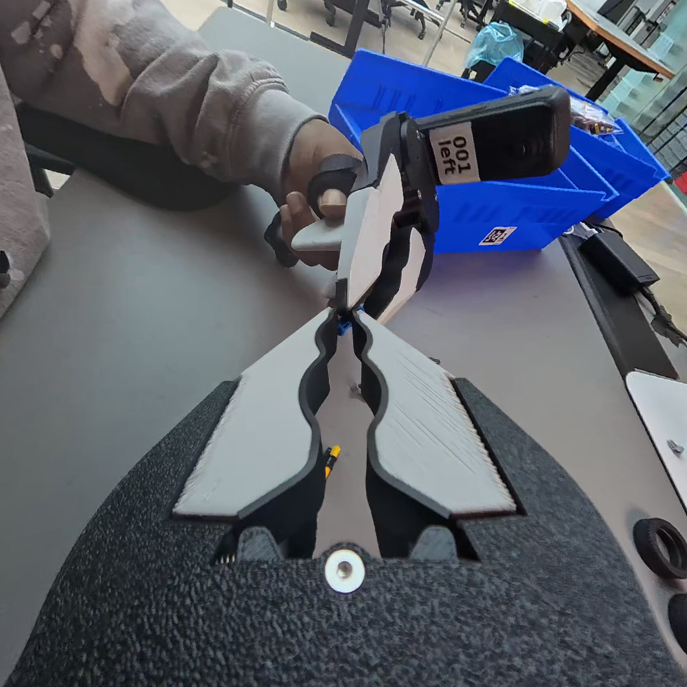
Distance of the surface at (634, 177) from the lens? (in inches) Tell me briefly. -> Relative to the camera, the surface at (634, 177) sits at a depth of 22.6 inches.
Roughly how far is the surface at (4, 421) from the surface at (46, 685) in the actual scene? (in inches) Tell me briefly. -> distance from the surface at (4, 421) to the surface at (46, 685) is roughly 7.8 inches
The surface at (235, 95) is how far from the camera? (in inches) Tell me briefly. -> The surface at (235, 95) is at a depth of 10.1 inches.
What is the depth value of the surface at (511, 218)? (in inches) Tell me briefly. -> Measured from the camera, the surface at (511, 218) is 15.0 inches away.
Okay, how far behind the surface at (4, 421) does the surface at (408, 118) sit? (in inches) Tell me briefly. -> The depth of the surface at (408, 118) exceeds that of the surface at (4, 421) by 1.2 inches.
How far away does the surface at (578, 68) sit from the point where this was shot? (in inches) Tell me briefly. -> The surface at (578, 68) sits 179.3 inches from the camera.
